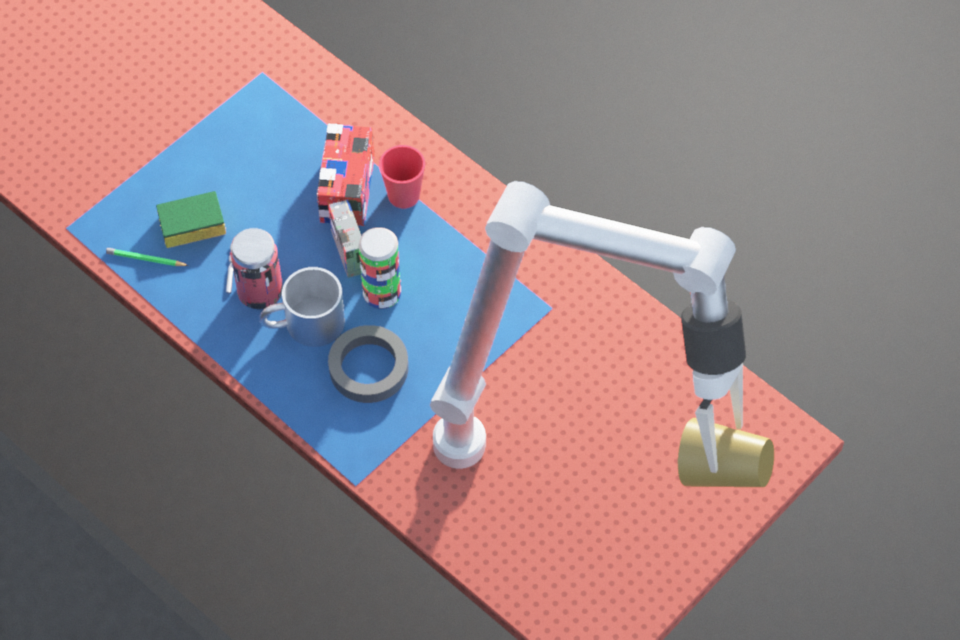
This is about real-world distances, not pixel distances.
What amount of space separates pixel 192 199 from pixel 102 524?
77.0 centimetres

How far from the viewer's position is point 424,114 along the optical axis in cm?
445.9

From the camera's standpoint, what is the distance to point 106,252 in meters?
3.266

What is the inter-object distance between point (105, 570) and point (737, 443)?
2.501 ft

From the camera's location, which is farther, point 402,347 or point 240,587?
point 240,587

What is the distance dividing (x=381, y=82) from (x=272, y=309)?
1.429 metres

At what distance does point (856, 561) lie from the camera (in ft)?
13.029

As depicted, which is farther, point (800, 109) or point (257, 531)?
point (800, 109)

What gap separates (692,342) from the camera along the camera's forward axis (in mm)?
2682

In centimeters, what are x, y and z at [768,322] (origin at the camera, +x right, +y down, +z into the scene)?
(52.6, 0.5, 421.6)

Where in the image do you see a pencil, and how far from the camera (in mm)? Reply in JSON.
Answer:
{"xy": [144, 257], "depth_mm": 3259}

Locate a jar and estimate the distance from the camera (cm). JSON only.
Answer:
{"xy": [256, 268], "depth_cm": 313.0}

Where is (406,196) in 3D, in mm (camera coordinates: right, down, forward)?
(-104, -175, 3275)

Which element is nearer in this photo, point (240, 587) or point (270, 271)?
point (270, 271)

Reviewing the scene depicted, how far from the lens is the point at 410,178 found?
3.317 metres

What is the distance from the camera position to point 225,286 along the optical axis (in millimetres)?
3243

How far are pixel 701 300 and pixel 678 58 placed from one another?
1933 millimetres

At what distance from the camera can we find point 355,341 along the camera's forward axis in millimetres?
3177

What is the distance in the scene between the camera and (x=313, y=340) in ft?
10.424
